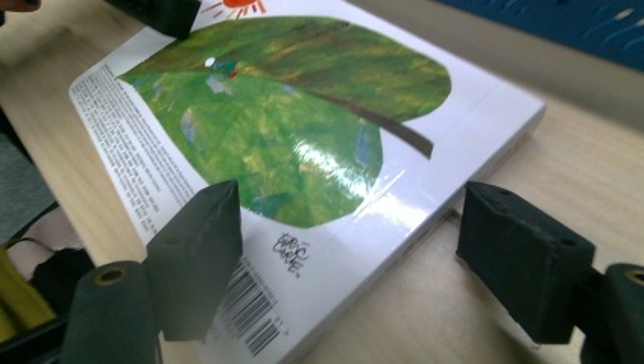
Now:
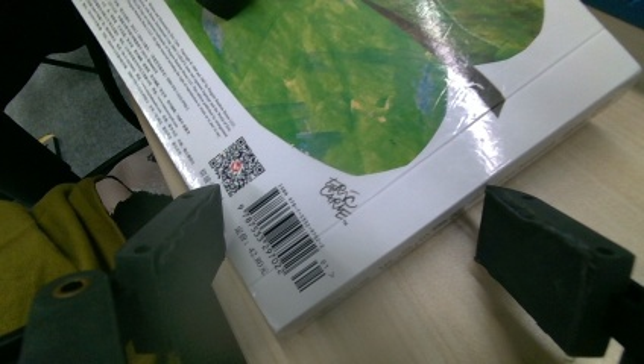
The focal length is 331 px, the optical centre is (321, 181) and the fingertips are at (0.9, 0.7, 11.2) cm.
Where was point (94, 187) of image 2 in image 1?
[6, 253]
